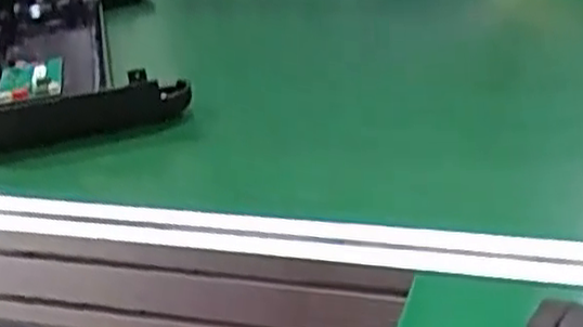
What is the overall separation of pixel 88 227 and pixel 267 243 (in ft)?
0.44

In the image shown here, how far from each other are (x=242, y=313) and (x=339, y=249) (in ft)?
0.29

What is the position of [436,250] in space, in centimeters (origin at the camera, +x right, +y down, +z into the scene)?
(8.6, 5.2, 44.6)

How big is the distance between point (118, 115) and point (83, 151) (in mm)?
45

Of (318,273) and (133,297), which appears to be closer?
(318,273)

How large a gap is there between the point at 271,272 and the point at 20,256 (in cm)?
18.6

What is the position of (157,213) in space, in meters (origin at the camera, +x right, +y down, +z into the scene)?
(-0.091, 0.034, 0.523)

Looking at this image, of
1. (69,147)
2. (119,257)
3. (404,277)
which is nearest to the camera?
(404,277)

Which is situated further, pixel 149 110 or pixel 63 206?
pixel 149 110

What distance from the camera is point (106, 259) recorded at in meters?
0.51

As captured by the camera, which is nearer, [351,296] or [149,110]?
[351,296]

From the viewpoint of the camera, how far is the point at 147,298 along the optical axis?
519 millimetres

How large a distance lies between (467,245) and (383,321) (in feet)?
0.23

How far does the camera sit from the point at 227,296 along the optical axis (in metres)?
0.50

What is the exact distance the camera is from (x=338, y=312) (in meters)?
0.47

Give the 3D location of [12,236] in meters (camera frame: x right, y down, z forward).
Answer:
(-0.193, 0.050, 0.535)

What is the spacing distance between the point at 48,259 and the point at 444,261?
27.2cm

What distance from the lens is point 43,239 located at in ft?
1.73

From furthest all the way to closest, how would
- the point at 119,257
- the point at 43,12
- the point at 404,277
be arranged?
the point at 43,12
the point at 119,257
the point at 404,277

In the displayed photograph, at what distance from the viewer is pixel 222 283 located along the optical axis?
494 millimetres

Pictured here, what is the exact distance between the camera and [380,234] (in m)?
0.47

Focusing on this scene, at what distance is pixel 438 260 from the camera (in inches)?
17.48

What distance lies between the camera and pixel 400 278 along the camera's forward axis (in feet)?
1.43
